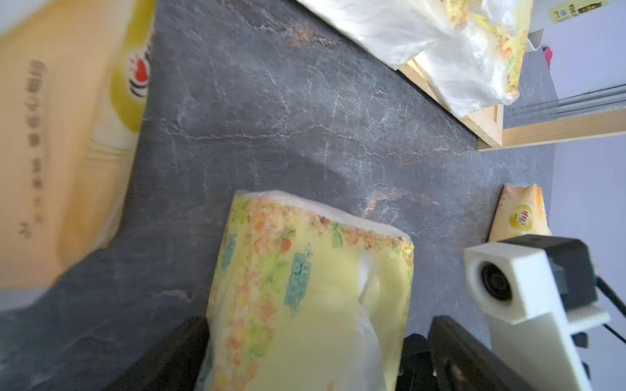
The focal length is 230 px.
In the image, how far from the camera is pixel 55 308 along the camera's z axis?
81mm

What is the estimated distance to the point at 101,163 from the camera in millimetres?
63

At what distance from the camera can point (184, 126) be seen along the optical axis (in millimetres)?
103

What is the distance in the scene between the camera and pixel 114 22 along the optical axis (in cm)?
6.0

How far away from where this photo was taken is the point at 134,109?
0.244 ft

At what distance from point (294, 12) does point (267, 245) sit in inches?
5.00

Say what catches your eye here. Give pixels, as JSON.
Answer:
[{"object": "pack", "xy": [313, 297]}]

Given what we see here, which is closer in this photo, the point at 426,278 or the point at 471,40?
the point at 471,40

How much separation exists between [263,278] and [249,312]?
1.0 cm

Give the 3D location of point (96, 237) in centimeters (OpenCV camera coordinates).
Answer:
(-6.0, 1.1, 6.5)

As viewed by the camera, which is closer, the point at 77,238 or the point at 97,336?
the point at 77,238

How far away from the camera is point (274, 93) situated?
0.128 meters

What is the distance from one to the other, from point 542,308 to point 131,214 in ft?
0.550

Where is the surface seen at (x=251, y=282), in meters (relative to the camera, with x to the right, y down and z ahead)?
(-0.020, 0.026, 0.076)

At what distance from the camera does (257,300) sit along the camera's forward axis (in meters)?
0.074

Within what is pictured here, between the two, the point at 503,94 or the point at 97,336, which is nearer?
the point at 97,336

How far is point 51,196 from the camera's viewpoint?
0.055 meters

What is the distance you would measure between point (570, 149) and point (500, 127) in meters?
0.541
